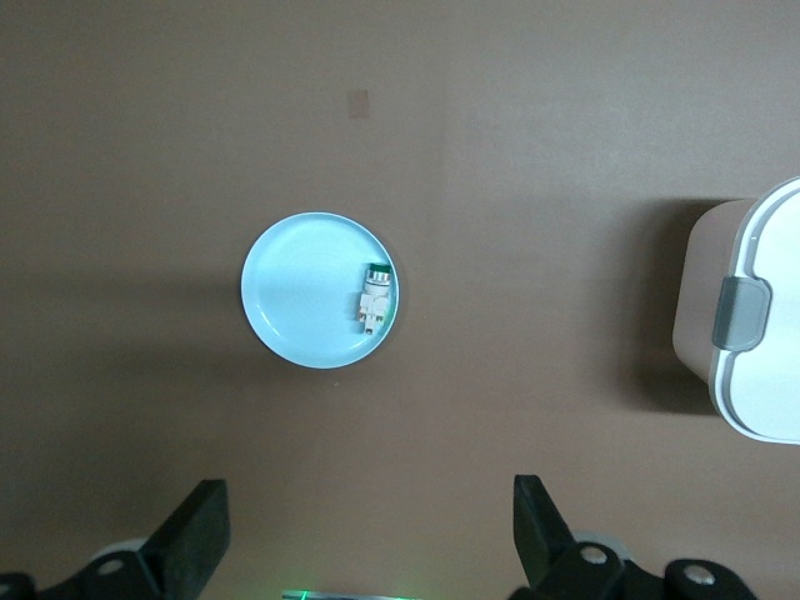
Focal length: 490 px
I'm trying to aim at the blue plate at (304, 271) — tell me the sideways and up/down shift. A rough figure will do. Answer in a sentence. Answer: Getting the TCP in line with the blue plate takes 11 cm left and 7 cm up.
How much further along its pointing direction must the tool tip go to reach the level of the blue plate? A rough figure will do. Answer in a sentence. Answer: Depth-wise, along the approach, the blue plate lies in front of the fingers by 42 cm.
